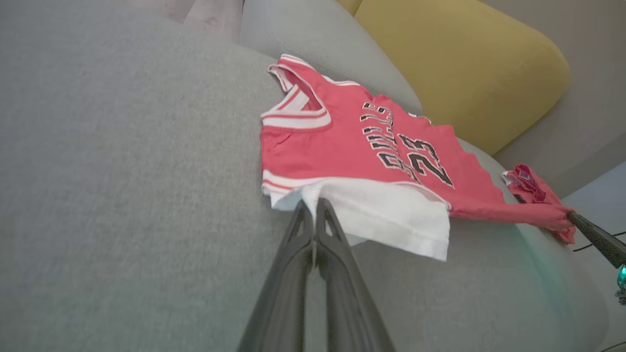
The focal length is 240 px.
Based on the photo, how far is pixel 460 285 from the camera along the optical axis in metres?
0.23

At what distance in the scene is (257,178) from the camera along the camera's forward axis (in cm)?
19.1

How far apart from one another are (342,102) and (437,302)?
25.8 centimetres

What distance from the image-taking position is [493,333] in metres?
0.23

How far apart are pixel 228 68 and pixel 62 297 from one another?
25.8 centimetres

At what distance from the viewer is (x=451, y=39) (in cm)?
79.9

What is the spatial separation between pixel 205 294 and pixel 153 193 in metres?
0.07

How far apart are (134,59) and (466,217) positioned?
0.38 meters

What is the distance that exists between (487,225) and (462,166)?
11.6 cm

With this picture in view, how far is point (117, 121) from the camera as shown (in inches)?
6.50

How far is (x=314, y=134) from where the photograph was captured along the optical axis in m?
0.25

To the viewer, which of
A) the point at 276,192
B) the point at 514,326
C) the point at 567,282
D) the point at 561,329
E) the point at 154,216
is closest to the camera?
the point at 154,216

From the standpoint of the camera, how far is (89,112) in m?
0.16

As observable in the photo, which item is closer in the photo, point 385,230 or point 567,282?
point 385,230

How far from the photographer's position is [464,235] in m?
0.28

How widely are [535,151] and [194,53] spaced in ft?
3.41

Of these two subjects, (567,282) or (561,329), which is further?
(567,282)

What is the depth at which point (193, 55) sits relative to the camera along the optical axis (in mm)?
262

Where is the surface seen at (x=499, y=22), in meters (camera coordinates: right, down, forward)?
(0.565, -0.497, 0.689)

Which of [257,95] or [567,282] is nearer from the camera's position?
[257,95]

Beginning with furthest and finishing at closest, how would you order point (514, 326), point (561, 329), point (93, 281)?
point (561, 329) > point (514, 326) > point (93, 281)

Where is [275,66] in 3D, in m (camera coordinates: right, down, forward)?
(-0.052, -0.165, 0.324)

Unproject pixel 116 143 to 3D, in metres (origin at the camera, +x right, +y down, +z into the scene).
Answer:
(-0.131, -0.028, 0.155)
